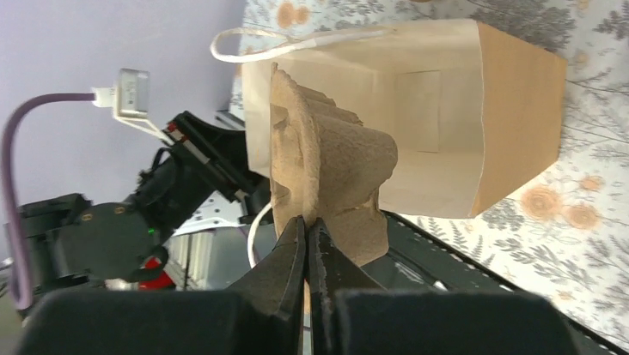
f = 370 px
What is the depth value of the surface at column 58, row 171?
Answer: I'd estimate 26.1 inches.
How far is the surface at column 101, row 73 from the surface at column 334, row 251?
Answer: I get 27.1 inches.
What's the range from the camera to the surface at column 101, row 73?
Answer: The depth is 25.2 inches.
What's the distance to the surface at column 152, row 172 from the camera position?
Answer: It's about 13.8 inches away.
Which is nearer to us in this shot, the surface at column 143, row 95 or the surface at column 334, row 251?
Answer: Closer: the surface at column 334, row 251
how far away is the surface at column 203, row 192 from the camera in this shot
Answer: Its depth is about 14.1 inches.
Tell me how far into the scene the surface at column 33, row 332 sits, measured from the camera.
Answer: 1.2 inches.
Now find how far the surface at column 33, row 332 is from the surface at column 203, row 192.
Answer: My estimate is 13.3 inches.
